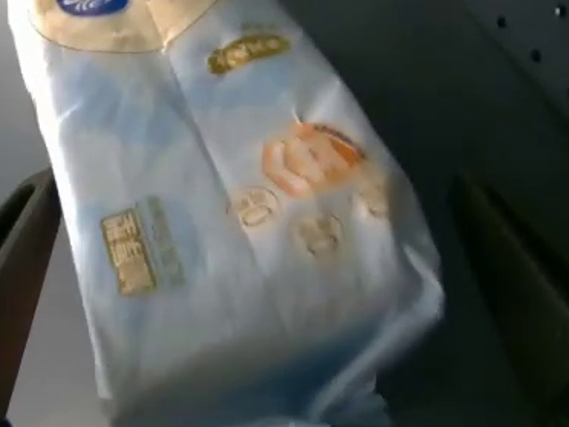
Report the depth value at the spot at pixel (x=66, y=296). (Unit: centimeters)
Estimated at 18.2 centimeters.

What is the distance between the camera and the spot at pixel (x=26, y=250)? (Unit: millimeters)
Estimated at 98 millimeters.

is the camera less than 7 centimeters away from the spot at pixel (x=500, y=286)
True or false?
false

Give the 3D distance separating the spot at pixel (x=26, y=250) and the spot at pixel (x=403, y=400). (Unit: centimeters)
13.6 centimeters or so.

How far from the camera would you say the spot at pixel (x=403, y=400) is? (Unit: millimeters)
Approximately 180 millimeters.

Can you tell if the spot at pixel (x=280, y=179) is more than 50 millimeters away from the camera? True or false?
true

